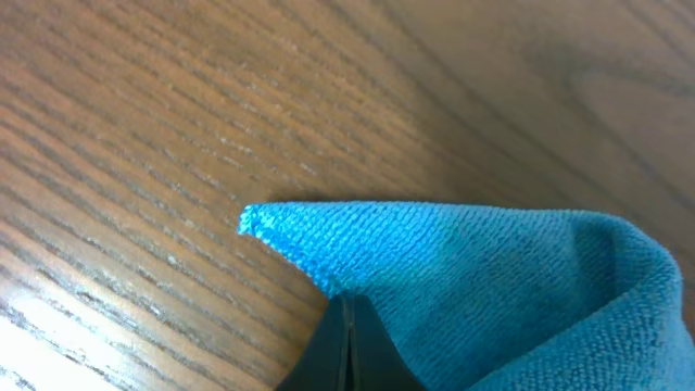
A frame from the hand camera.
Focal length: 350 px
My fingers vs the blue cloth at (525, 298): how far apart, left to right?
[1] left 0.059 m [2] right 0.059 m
2

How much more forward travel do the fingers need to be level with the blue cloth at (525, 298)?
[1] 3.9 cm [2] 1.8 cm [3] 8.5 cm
2

